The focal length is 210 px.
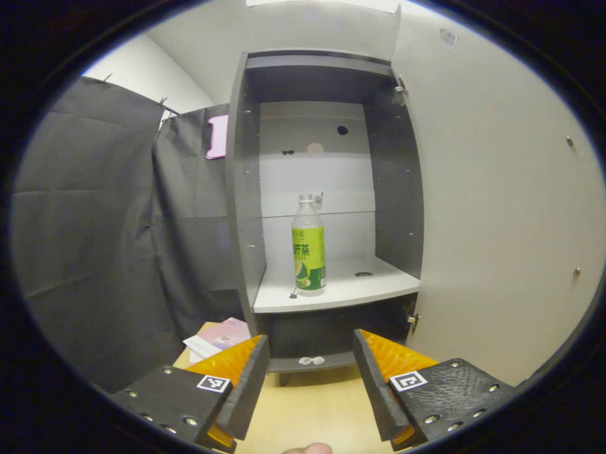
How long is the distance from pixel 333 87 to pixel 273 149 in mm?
310

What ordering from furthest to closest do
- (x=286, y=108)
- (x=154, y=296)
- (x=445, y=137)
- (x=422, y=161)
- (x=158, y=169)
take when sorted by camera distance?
(x=158, y=169) → (x=154, y=296) → (x=286, y=108) → (x=422, y=161) → (x=445, y=137)

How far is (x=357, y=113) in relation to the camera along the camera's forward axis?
61.5 centimetres

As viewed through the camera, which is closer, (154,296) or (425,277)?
(425,277)

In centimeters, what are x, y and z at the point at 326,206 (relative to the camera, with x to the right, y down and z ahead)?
(7.6, -7.5, 64.5)

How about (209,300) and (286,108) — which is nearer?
(286,108)

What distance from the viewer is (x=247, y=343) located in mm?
120

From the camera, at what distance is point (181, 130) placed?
0.94 meters

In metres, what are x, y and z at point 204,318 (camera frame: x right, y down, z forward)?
(-0.515, 0.542, 0.863)

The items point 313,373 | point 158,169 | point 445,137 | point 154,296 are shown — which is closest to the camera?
point 445,137

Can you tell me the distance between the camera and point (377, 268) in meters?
0.53

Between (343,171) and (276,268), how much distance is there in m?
0.41

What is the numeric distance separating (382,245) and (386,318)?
26.9 cm

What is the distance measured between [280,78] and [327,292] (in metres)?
0.64

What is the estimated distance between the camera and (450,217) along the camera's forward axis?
0.29 metres

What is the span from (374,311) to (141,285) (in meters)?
1.00

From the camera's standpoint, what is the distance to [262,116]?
59.1 centimetres

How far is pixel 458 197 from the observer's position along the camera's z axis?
0.864 feet

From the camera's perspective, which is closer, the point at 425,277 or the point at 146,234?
the point at 425,277

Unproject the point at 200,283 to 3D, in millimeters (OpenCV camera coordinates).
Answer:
(-503, 312, 861)

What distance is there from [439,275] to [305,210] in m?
0.31

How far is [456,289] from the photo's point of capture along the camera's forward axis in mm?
265

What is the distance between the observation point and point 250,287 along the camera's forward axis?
0.36 meters
